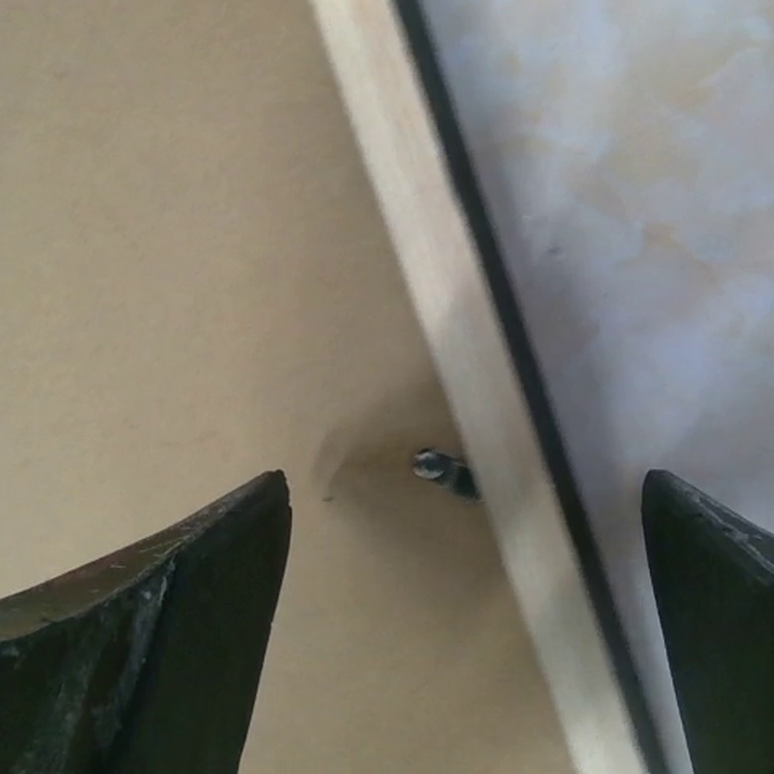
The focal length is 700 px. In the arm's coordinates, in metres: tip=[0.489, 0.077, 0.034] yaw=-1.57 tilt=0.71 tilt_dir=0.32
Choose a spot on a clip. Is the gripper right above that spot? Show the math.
Clip: pixel (442, 468)
Going straight down, the gripper lands at: (471, 481)
Offset right in the image ≈ -0.008 m
Offset up in the image ≈ 0.001 m
Image right, in the arm's axes = (cos(yaw), sin(yaw)) = (cos(-1.57), sin(-1.57)) = (0.001, -1.000)
Image up, in the arm's axes = (-sin(yaw), cos(yaw)) = (1.000, 0.001)
Move = offset right · image right + offset up · image up = -0.008 · (0.001, -1.000) + 0.001 · (1.000, 0.001) = (0.001, 0.008) m
New position = tip + move = (0.489, 0.077) + (0.001, 0.008) = (0.490, 0.085) m
Distance to move = √(0.001² + 0.008²) = 0.008 m
Lined up (within 0.02 m)? 0.008 < 0.02, so yes
